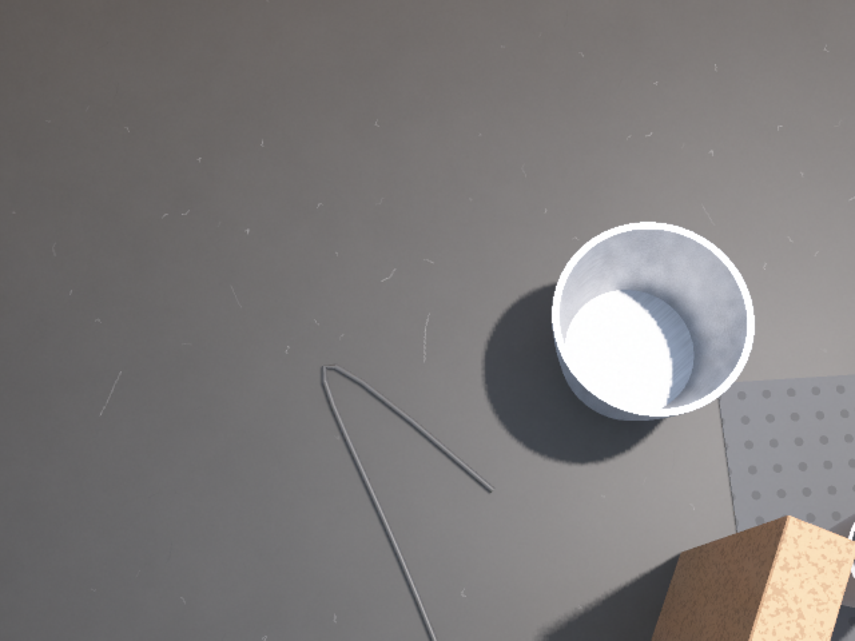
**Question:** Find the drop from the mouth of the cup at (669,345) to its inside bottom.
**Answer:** 66 mm

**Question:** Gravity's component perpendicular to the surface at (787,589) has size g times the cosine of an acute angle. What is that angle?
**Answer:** 0°

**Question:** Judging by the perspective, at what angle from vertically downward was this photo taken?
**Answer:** 16°

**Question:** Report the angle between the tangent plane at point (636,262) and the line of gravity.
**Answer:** 9°

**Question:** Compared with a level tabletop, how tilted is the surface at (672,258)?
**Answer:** 81°

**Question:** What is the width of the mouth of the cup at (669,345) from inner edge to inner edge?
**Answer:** 89 mm

